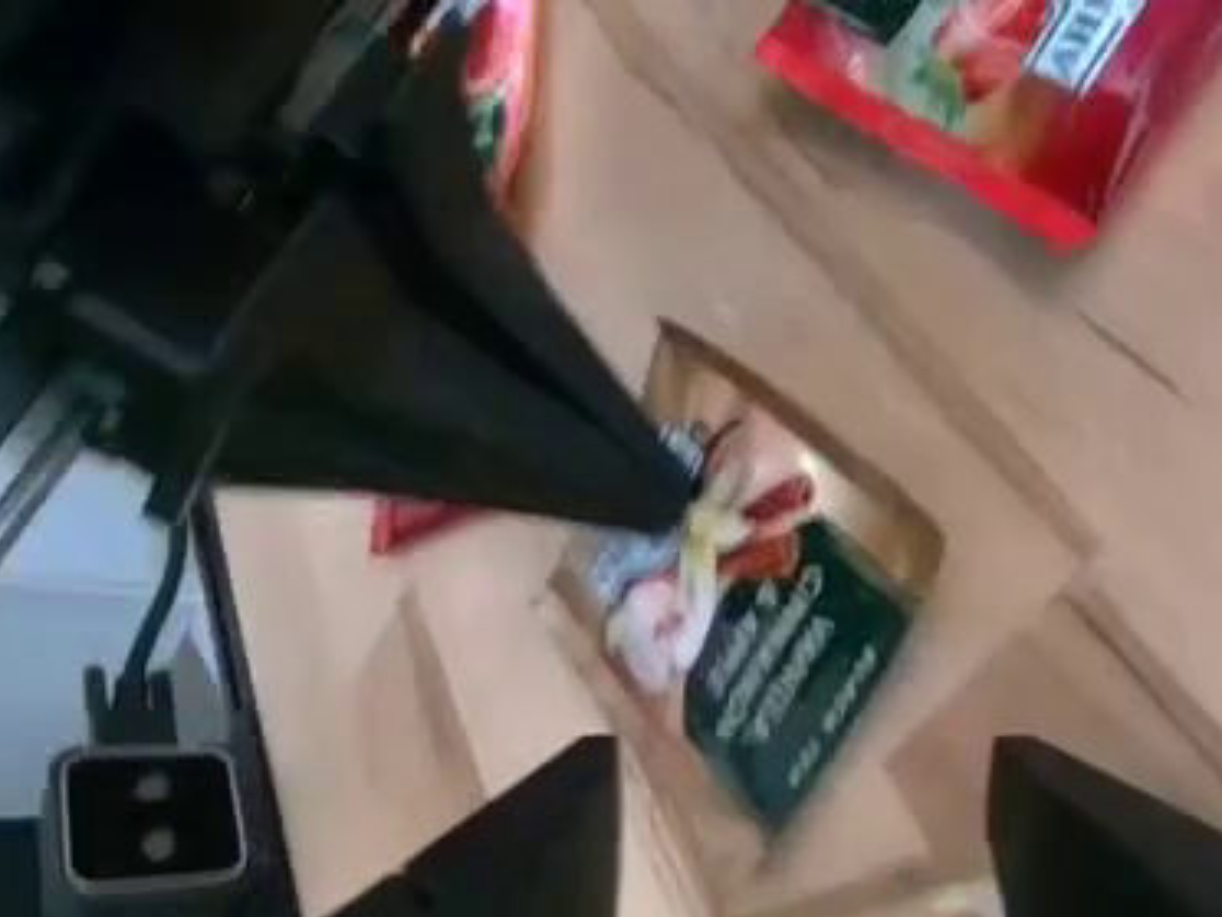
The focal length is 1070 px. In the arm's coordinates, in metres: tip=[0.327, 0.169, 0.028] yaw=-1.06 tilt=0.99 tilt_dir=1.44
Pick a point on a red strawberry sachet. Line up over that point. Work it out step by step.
Red strawberry sachet: pixel (1019, 93)
Going straight down, the gripper lands at: (1030, 772)
Offset right in the picture ≈ 0.005 m
Offset up in the picture ≈ 0.087 m
Picture right, in the arm's axes = (cos(yaw), sin(yaw)) = (cos(-1.06), sin(-1.06)) = (0.489, -0.872)
Picture up, in the arm's axes = (-sin(yaw), cos(yaw)) = (0.872, 0.489)
Move = offset right × picture right + offset up × picture up = 0.005 × (0.489, -0.872) + 0.087 × (0.872, 0.489) = (0.078, 0.038) m
Target = tip + move = (0.327, 0.169) + (0.078, 0.038) = (0.405, 0.207) m
Distance to move = √(0.078² + 0.038²) = 0.087 m
Already lined up (within 0.02 m)? 0.087 ≥ 0.02, so no
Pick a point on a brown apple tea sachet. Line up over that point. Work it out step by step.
Brown apple tea sachet: pixel (744, 612)
Going straight down, the gripper lands at: (1030, 772)
Offset right in the picture ≈ -0.047 m
Offset up in the picture ≈ 0.025 m
Picture right, in the arm's axes = (cos(yaw), sin(yaw)) = (cos(-1.06), sin(-1.06)) = (0.489, -0.872)
Picture up, in the arm's axes = (-sin(yaw), cos(yaw)) = (0.872, 0.489)
Move = offset right × picture right + offset up × picture up = -0.047 × (0.489, -0.872) + 0.025 × (0.872, 0.489) = (-0.001, 0.053) m
Target = tip + move = (0.327, 0.169) + (-0.001, 0.053) = (0.326, 0.222) m
Distance to move = √((-0.001)² + 0.053²) = 0.053 m
Already lined up (within 0.02 m)? 0.053 ≥ 0.02, so no
